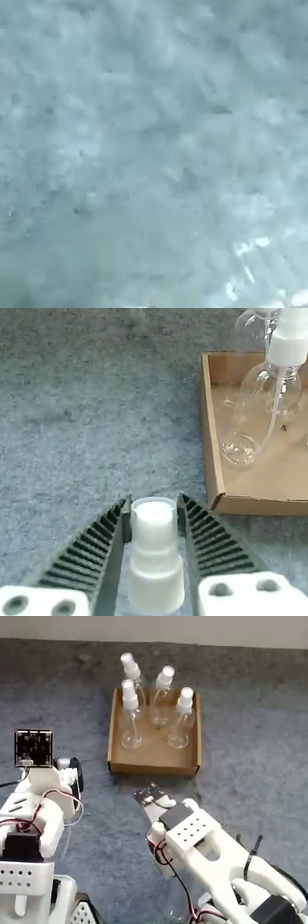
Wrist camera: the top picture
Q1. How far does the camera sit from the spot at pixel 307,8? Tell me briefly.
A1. Looks like 0.12 meters.

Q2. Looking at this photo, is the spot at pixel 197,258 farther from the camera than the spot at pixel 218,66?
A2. yep

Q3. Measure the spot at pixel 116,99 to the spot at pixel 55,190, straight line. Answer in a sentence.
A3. They're about 0.02 meters apart.

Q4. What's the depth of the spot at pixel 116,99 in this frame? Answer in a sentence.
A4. It's 0.12 meters away.

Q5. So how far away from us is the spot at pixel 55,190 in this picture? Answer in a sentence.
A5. I'd estimate 0.13 meters.

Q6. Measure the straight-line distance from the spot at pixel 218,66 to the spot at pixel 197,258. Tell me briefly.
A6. About 0.04 meters apart.

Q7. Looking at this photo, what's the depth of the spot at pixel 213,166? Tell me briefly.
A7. Looks like 0.13 meters.

